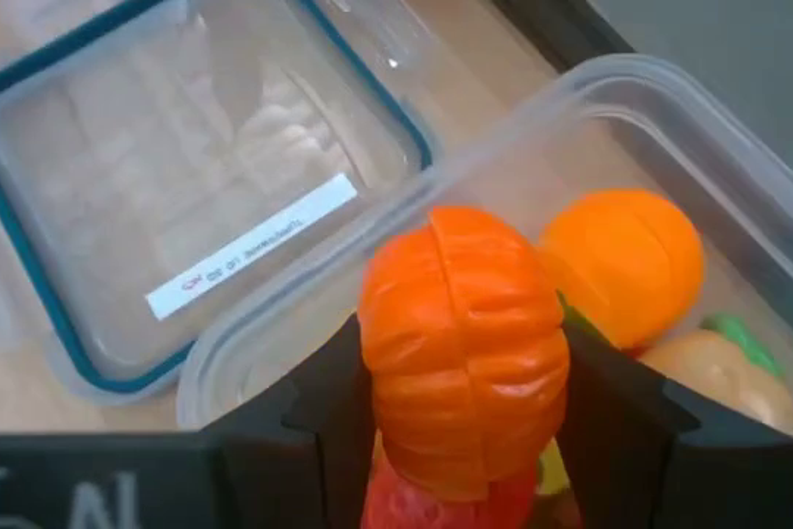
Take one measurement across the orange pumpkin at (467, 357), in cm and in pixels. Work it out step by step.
True size ~ 5.4 cm
Opposite edges: (435, 209), (494, 480)
Size in the image = sqrt((494 - 435)**2 + (480 - 209)**2) = 277 px
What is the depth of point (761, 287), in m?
0.187
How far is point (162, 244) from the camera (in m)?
0.200
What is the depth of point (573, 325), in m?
0.096
